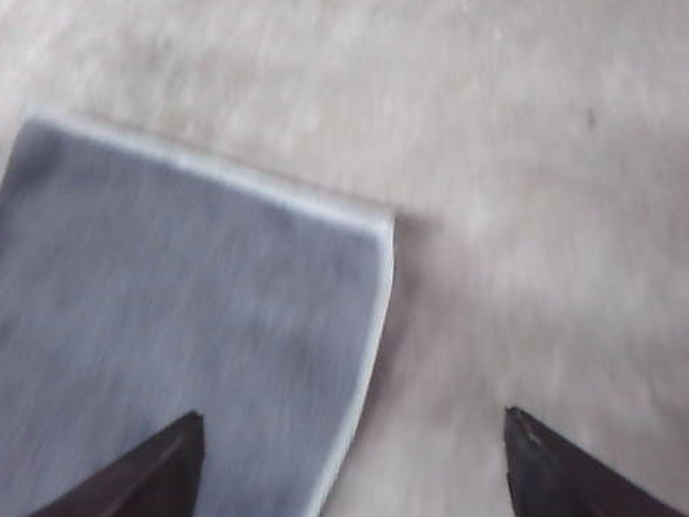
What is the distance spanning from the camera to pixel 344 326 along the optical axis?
9.18 inches

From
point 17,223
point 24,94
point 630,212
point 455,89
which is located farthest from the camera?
point 24,94

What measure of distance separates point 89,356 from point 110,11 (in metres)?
0.213

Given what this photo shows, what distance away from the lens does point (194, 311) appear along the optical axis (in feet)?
0.857

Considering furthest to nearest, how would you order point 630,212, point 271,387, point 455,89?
1. point 455,89
2. point 271,387
3. point 630,212

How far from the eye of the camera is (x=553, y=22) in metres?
0.254

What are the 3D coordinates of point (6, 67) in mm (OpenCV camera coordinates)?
(-206, -116, 390)

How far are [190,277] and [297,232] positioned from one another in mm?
51

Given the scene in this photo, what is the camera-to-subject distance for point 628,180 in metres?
0.216

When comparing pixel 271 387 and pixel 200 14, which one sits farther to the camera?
pixel 200 14

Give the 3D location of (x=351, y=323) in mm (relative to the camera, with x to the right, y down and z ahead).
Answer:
(3, 24, 233)

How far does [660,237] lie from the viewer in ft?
0.672

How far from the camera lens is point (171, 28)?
345mm

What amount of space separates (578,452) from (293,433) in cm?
13.7

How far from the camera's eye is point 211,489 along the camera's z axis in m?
0.226

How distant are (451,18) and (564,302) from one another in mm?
139

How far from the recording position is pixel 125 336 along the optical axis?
269 millimetres

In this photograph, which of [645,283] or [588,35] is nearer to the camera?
[645,283]

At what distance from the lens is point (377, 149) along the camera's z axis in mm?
261

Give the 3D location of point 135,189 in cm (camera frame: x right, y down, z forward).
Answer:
(-10.0, -3.3, 30.4)

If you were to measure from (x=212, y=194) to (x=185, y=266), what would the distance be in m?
0.036

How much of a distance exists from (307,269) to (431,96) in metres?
0.089

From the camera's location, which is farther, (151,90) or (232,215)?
(151,90)
